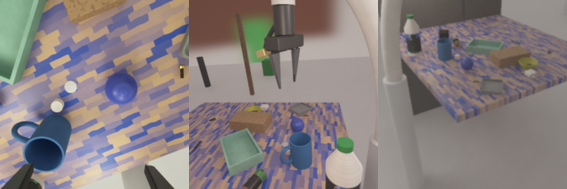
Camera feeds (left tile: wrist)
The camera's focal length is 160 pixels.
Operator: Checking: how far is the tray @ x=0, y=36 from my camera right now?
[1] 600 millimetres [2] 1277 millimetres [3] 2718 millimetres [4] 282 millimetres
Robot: [4]
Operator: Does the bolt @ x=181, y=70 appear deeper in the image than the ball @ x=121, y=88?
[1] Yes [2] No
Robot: [1]
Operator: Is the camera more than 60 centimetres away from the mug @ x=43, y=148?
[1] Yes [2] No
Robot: [2]
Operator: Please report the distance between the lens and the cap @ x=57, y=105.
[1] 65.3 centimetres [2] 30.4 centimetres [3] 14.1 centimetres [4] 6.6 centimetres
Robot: [2]
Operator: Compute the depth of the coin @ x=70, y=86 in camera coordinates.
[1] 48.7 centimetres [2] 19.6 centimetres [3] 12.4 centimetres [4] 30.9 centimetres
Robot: [4]
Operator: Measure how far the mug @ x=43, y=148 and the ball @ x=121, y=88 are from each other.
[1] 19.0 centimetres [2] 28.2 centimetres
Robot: [1]
